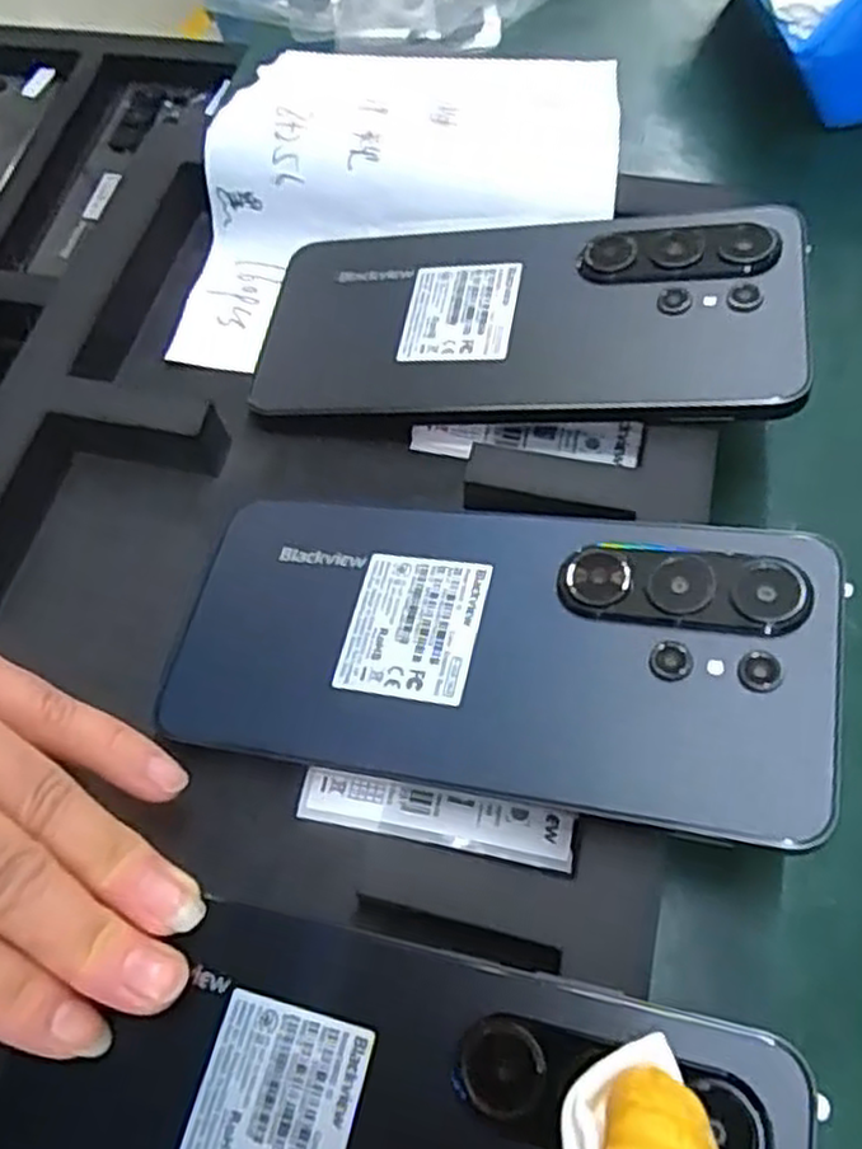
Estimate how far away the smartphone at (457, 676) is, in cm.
22.1
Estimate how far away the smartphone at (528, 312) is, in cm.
27.4
